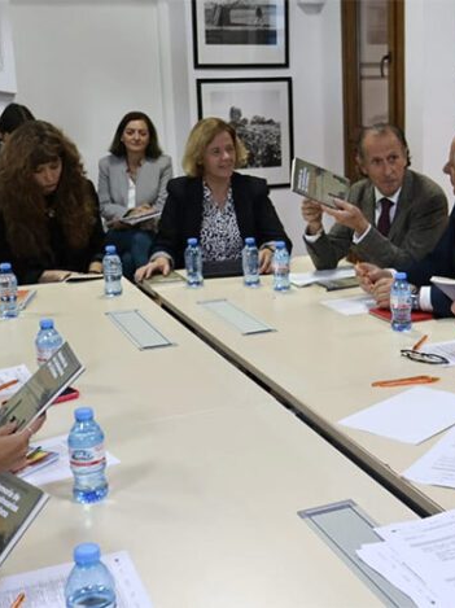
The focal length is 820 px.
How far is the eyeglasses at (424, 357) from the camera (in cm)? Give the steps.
Edges: (400, 352), (448, 363)
Actual size ≈ 14.3 cm
Apparent size = √((448 - 400)² + (363 - 352)²) = 49 px
Depth = focal length · actual size / apparent size = 820 · 14.3 / 49 = 239.3 cm
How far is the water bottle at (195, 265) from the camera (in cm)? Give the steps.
Edges: (192, 237), (194, 287)
Actual size ≈ 21.8 cm
Apparent size = √((194 - 192)² + (287 - 237)²) = 50 px
Depth = focal length · actual size / apparent size = 820 · 21.8 / 50 = 357.5 cm
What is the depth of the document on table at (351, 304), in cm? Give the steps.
Edges: (324, 305), (373, 300)
Actual size ≈ 18.4 cm
Apparent size = √((373 - 324)² + (305 - 300)²) = 49 px
Depth = focal length · actual size / apparent size = 820 · 18.4 / 49 = 307.9 cm
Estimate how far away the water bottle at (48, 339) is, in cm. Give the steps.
Edges: (43, 318), (46, 361)
Actual size ≈ 12.7 cm
Apparent size = √((46 - 43)² + (361 - 318)²) = 43 px
Depth = focal length · actual size / apparent size = 820 · 12.7 / 43 = 242.2 cm
